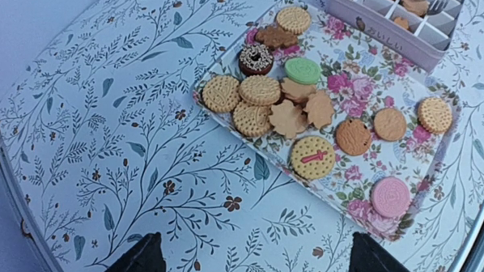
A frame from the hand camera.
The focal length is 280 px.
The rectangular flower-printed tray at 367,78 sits 290 millimeters from the gripper's fingertips.
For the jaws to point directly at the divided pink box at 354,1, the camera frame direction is up.
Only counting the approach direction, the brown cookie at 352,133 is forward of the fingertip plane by 194 millimeters.
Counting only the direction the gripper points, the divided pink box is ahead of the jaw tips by 283 millimeters.
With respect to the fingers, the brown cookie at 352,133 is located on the right.
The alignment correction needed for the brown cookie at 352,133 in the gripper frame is 107 millimeters to the right and 64 millimeters down.
